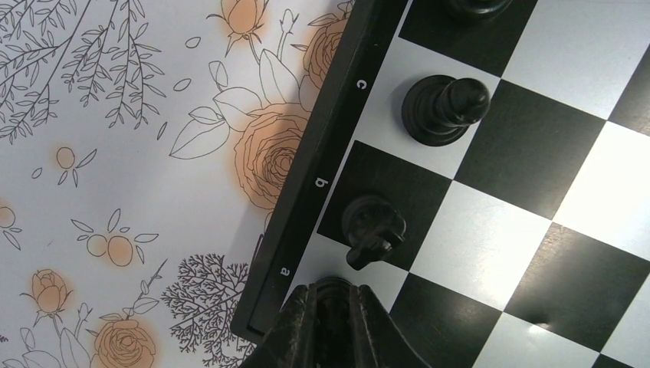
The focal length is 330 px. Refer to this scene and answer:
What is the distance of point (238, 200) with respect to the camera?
12.4 centimetres

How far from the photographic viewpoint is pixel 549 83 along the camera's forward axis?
92 millimetres

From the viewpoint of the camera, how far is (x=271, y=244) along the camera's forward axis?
108 millimetres

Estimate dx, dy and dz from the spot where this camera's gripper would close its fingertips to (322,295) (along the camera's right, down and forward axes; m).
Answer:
(-0.003, -0.002, 0.001)

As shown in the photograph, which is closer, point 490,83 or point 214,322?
point 490,83

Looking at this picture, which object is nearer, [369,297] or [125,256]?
[369,297]

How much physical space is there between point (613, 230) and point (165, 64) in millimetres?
156

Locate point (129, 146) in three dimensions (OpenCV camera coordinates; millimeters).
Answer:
(-75, -14, 126)

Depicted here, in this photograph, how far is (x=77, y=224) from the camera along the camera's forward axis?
0.435ft

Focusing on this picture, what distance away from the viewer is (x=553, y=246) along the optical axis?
98 mm

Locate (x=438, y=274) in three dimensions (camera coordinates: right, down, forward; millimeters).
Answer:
(35, 28, 103)

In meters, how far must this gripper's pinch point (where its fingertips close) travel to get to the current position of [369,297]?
0.018

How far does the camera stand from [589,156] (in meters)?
0.094

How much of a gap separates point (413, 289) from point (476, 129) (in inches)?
2.06

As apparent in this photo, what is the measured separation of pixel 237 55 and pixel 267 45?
0.45 inches

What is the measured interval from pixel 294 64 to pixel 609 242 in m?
0.113

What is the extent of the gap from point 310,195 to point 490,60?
0.065m

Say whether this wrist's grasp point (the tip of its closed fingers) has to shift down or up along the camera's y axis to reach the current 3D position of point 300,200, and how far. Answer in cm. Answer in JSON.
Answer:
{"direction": "up", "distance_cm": 2.9}

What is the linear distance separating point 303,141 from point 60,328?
5.34 inches

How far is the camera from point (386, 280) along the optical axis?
0.105 meters

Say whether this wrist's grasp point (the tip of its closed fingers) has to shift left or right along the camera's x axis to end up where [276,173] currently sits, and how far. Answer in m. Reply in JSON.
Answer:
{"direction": "left", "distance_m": 0.020}

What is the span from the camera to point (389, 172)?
3.95 inches

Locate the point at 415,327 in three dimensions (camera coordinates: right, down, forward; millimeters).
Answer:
(29, 47, 106)

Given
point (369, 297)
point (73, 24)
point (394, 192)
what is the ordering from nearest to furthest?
point (369, 297) < point (394, 192) < point (73, 24)

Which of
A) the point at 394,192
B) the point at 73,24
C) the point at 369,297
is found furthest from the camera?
the point at 73,24

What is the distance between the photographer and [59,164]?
13.0cm

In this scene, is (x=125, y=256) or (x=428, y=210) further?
(x=125, y=256)
